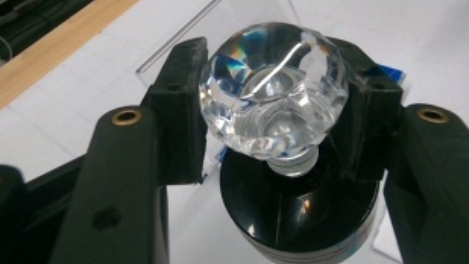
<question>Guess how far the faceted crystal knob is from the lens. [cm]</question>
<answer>~9.0 centimeters</answer>
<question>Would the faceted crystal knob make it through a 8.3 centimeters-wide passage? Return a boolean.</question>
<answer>true</answer>
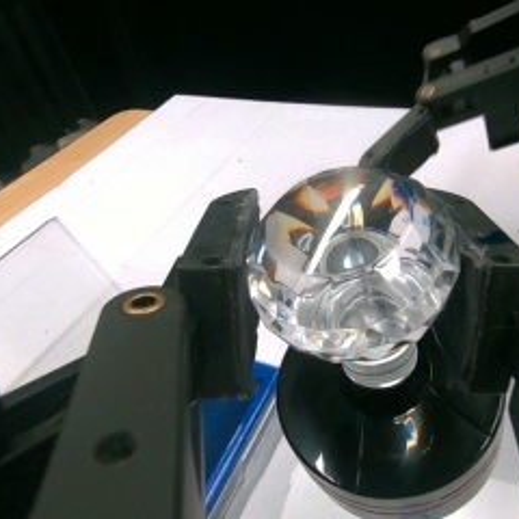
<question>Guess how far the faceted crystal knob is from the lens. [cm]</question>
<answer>~8.9 centimeters</answer>
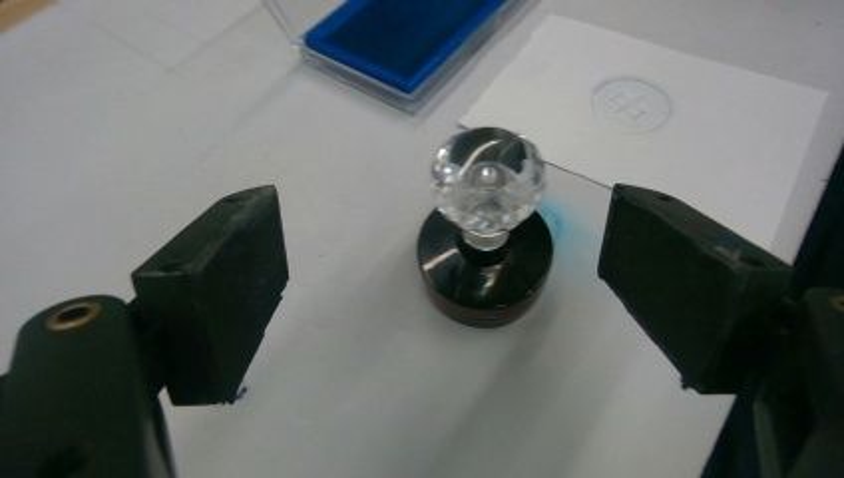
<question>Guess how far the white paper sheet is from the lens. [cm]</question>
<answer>~21.8 centimeters</answer>
